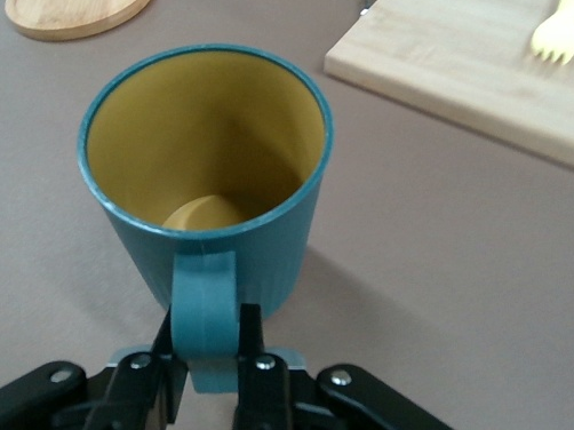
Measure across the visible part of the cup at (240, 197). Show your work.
Physical size ≈ 7.3 cm
Endpoints: (131, 255), (329, 151)
Size in the image = √((329 - 131)² + (255 - 151)²) = 224 px
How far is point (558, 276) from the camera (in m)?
0.210
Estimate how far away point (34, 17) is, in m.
0.380
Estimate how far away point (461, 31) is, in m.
0.304
